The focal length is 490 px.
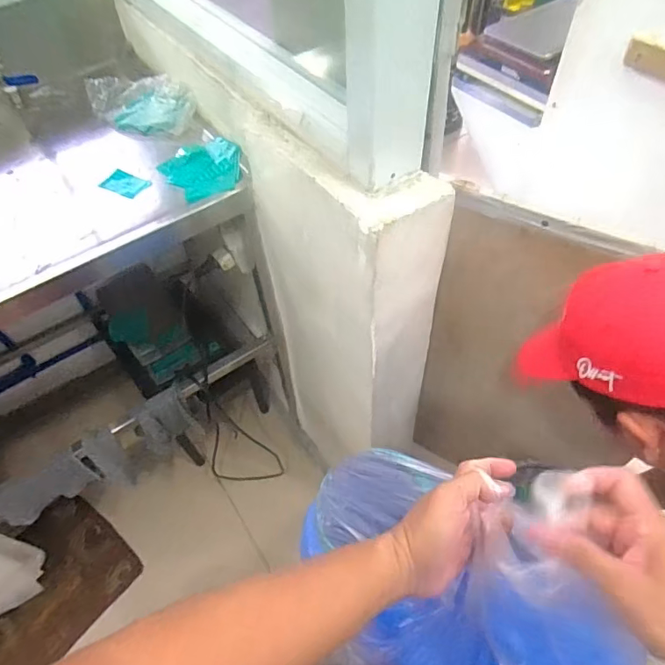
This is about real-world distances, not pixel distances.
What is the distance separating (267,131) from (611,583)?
61.4 centimetres

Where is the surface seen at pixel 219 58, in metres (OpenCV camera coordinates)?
(-0.169, -0.412, 0.741)

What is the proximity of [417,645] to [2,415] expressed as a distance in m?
1.471

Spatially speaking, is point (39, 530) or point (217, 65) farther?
point (39, 530)

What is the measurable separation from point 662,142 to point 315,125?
85.1cm

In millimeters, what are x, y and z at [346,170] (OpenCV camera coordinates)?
(17, -196, 596)

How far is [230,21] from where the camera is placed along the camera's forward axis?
0.746 meters

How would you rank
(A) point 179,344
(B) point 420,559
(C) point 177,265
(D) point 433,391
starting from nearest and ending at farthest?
(B) point 420,559 → (D) point 433,391 → (A) point 179,344 → (C) point 177,265

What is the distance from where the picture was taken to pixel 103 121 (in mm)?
906

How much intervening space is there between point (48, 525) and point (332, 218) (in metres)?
1.214

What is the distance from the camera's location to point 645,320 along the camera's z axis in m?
0.463

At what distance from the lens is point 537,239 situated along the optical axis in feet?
2.399

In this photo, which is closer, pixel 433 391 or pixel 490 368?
pixel 490 368

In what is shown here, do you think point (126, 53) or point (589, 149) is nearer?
point (126, 53)

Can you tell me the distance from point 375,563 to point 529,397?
2.592 ft

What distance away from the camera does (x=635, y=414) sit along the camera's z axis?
19.57 inches

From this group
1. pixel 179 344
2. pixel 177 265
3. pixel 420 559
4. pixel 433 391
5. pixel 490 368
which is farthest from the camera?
pixel 177 265

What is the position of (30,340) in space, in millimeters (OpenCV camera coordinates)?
(-838, 23, 1368)

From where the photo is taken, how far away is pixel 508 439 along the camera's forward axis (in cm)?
114.7

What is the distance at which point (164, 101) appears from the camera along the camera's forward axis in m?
0.895

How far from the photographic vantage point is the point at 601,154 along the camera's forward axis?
1.175m

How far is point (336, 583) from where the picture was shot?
346 mm

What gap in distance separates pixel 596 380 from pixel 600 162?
2.948 ft
